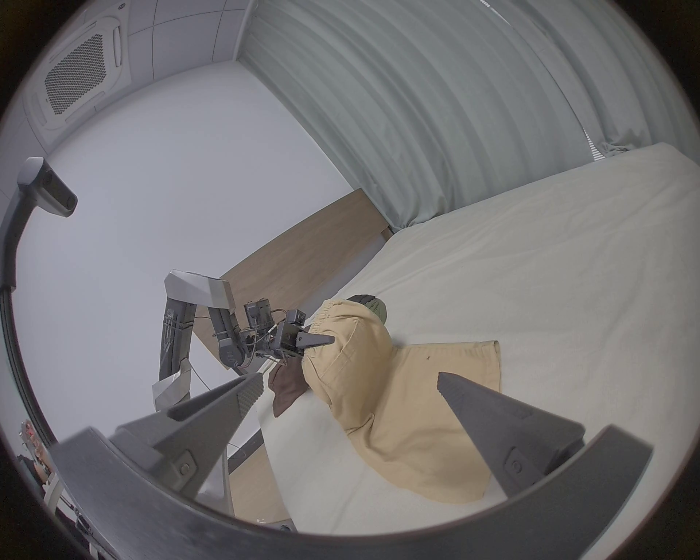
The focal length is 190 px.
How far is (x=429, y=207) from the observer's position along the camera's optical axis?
3.940 feet

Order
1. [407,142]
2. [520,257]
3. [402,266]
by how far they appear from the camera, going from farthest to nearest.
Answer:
1. [407,142]
2. [402,266]
3. [520,257]

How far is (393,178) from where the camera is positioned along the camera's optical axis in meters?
1.251

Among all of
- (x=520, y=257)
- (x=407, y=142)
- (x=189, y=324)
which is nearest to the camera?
(x=189, y=324)

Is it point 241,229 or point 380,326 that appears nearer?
point 380,326

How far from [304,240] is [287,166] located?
614 mm

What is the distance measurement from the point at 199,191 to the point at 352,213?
3.439ft

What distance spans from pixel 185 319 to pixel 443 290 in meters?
0.646

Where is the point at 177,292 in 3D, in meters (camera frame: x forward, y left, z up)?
(0.301, 0.347, -0.025)

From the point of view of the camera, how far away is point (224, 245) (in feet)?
3.127

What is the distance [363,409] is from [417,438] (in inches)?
4.31

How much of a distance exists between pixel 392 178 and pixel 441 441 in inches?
56.81

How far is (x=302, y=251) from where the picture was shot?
1.136 m

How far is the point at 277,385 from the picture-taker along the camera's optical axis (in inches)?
22.51

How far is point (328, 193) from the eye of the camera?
1.354 m

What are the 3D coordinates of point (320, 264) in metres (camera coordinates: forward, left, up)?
(1.178, 0.180, 0.101)

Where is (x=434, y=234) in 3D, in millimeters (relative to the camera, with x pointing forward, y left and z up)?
(946, -459, 246)

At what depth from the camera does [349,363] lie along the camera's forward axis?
11.88 inches

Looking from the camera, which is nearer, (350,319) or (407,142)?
(350,319)

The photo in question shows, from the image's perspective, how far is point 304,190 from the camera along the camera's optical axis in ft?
4.133

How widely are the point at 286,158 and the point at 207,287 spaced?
1.289 meters

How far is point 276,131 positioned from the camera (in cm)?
119.3

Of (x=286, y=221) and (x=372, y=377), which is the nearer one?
(x=372, y=377)
